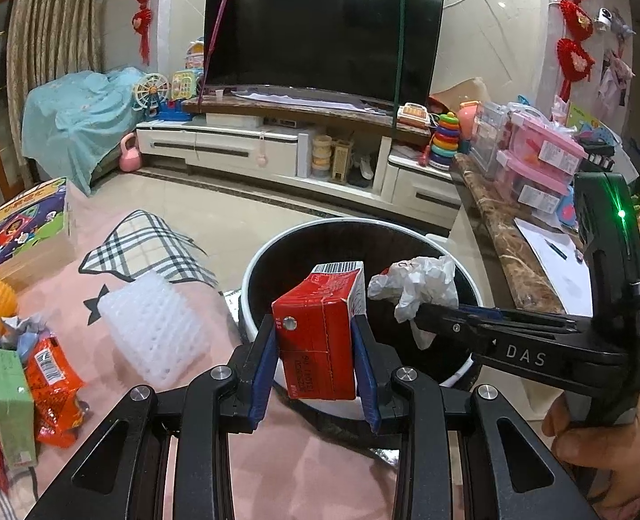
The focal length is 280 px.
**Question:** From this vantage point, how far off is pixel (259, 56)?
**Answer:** ~1094 millimeters

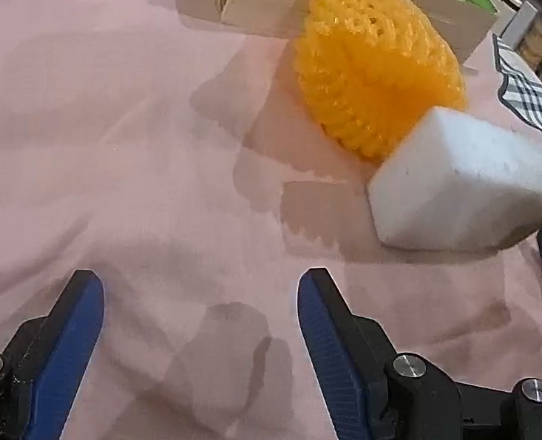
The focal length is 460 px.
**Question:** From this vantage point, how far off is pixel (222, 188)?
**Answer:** ~150 millimeters

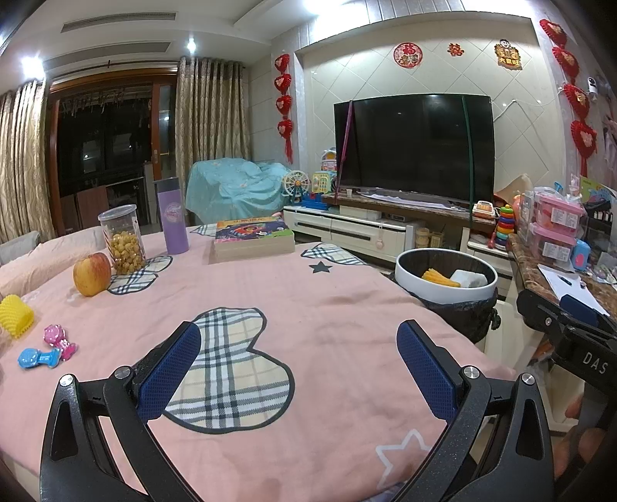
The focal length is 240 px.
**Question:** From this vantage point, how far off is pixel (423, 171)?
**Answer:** ~1323 millimeters

